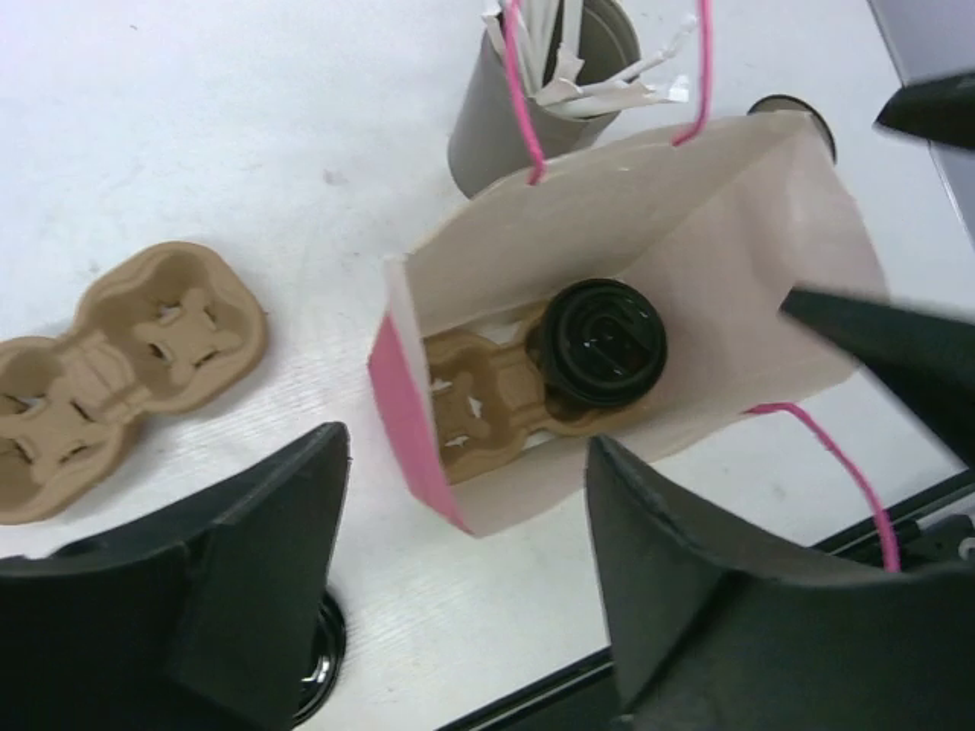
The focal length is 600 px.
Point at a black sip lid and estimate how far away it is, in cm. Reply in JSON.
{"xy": [604, 338], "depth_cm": 40.1}
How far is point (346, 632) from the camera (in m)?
0.42
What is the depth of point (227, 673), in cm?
8.4
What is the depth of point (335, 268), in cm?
48.8
